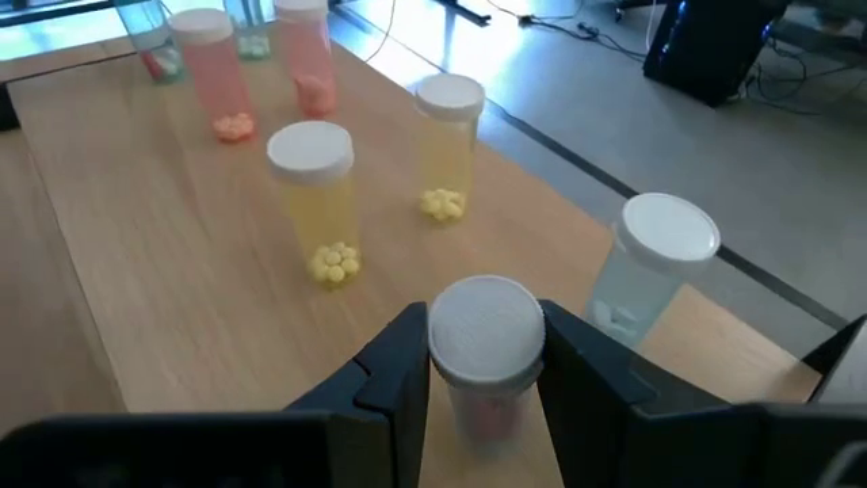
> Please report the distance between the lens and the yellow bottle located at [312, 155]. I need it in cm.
13.5
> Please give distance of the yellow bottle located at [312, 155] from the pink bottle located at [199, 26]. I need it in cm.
11.3
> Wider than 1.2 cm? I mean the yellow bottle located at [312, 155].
Yes.
